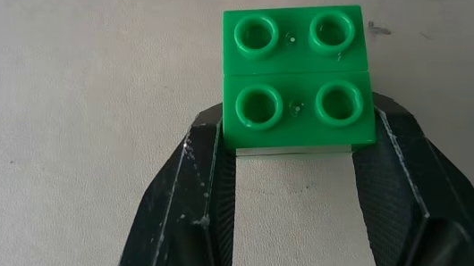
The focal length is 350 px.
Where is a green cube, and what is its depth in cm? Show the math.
Location: (298, 90)
Edges: (223, 80), (368, 75)
Size in the image = sqrt((368 - 223)^2 + (80 - 75)^2) = 145 px
Physical size ≈ 3.3 cm
Depth = focal length * physical size / size in the image = 350 * 3.3 / 145 = 8.0 cm
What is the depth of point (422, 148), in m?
0.07
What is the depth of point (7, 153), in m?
0.12
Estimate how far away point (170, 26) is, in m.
0.13
